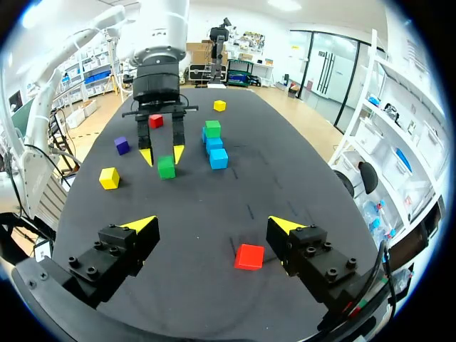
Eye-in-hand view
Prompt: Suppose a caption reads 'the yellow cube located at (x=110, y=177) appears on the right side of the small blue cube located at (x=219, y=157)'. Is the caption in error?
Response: yes

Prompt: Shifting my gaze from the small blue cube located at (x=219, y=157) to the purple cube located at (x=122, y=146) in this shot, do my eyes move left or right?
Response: left

